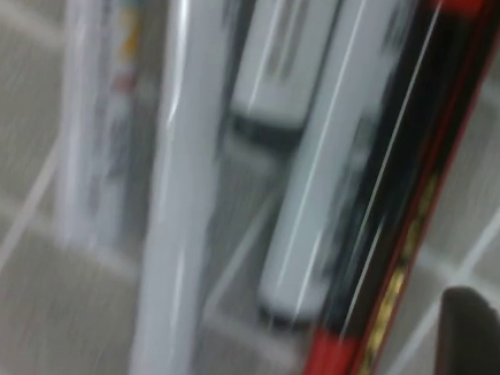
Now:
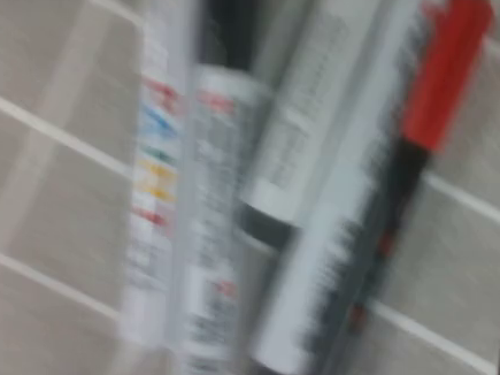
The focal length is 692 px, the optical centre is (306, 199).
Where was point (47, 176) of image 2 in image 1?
out of view
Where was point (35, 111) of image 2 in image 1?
out of view
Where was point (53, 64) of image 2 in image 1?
out of view
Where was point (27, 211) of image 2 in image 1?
out of view
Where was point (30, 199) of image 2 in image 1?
out of view
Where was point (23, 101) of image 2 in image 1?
out of view
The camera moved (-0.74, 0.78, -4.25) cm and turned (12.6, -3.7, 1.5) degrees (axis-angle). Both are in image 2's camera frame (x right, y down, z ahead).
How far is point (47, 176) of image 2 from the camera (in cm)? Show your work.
In image 1: out of view, so can't triangulate
Depth by eye ≈ 19.6 cm
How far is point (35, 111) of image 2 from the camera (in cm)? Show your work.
In image 1: out of view, so can't triangulate
Depth by eye ≈ 19.5 cm
